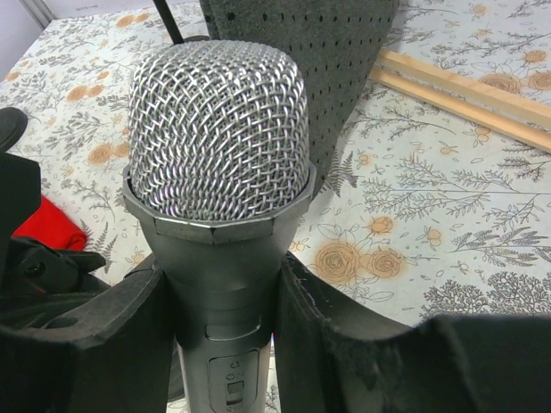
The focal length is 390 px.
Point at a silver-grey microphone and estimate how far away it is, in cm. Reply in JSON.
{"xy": [217, 188], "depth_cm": 8.5}
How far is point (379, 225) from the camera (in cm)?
36.4
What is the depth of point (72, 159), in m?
0.567
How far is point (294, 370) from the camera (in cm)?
8.6
